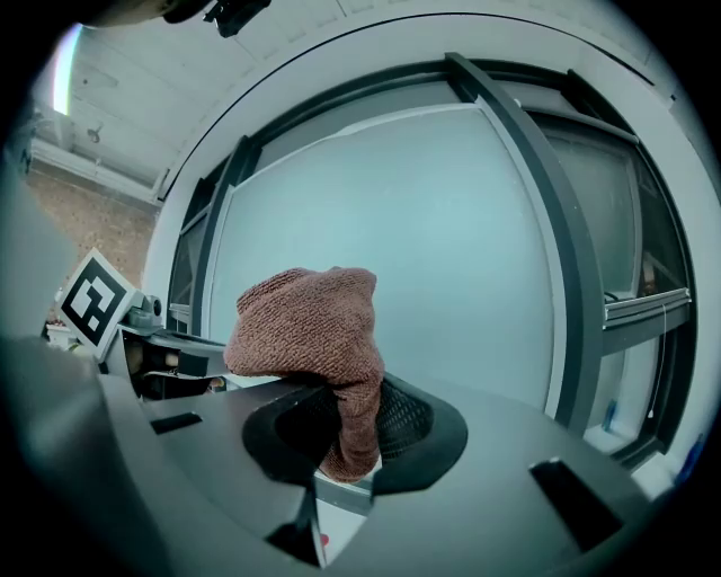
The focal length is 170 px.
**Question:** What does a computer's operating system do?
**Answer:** It manages the computer's hardware and lets other programs run on it.

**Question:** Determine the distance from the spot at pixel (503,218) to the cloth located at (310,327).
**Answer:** 58 centimetres.

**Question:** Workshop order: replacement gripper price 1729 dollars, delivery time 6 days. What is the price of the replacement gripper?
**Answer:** 1729 dollars

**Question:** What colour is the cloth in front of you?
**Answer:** The cloth is a reddish brown.

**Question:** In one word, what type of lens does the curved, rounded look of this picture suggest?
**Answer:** Fisheye

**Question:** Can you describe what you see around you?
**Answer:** A brown textured cloth is bunched up at my gripper, in front of a large pale panel. Dark-framed windows are around it, with a white ceiling above. On the left there is a tilted black-and-white square marker and some clutter.

